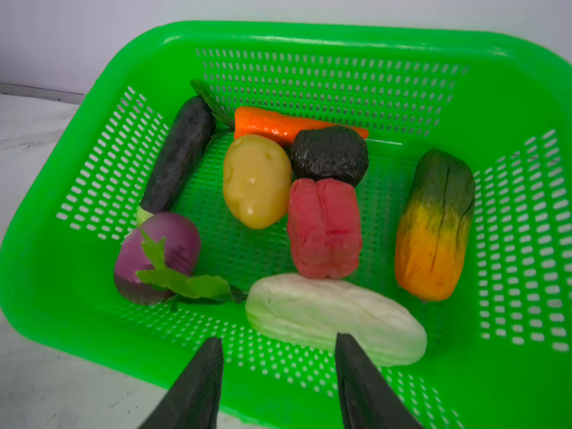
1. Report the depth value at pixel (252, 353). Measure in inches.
6.4 in
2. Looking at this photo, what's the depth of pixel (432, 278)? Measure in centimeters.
18.2 cm
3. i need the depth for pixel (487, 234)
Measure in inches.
8.1 in
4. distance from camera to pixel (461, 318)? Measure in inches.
8.1 in
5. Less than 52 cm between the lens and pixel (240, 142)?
yep
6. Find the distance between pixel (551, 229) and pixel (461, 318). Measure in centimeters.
8.7 cm
